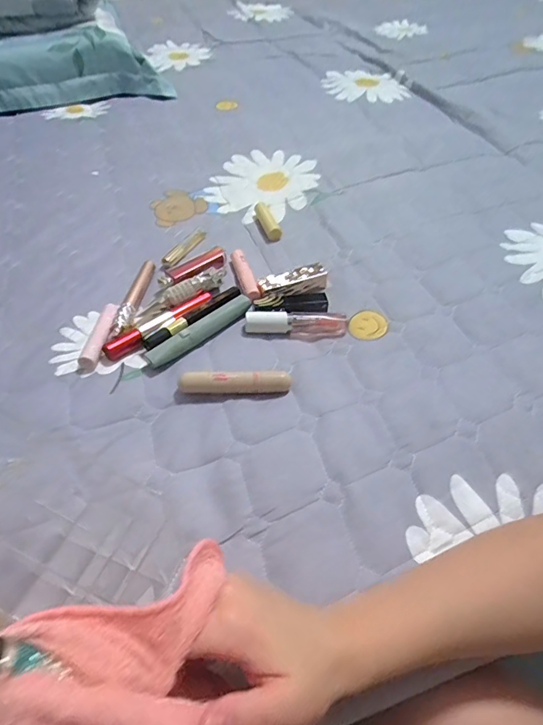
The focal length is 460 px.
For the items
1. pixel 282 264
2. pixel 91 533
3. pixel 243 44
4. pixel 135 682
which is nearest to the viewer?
pixel 135 682

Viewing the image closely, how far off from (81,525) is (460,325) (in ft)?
1.35

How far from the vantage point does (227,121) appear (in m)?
0.86

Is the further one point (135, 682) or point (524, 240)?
point (524, 240)

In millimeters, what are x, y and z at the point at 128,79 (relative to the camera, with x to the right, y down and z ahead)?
(-274, -540, 888)

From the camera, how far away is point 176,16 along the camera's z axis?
50.46 inches

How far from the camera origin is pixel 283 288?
0.53 metres

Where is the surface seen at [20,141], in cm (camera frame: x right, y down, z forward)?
(-42.4, -37.3, 78.5)

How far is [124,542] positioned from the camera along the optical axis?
1.123 ft

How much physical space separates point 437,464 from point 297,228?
0.37 m

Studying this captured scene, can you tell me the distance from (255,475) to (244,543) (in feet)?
0.18

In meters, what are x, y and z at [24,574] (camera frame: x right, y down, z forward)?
(-0.172, 0.147, 0.323)

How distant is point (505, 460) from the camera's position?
388mm

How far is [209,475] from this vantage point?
1.250 ft

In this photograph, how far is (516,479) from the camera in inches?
14.89

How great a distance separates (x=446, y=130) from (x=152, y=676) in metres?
0.96

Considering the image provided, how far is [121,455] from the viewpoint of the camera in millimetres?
391

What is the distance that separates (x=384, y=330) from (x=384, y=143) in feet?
1.59

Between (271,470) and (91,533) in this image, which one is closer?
(91,533)

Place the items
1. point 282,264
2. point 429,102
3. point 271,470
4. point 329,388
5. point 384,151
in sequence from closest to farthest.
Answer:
point 271,470 → point 329,388 → point 282,264 → point 384,151 → point 429,102

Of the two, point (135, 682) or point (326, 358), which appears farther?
point (326, 358)

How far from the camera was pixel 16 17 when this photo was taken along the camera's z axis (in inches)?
32.68

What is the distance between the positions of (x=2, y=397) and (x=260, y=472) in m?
0.25
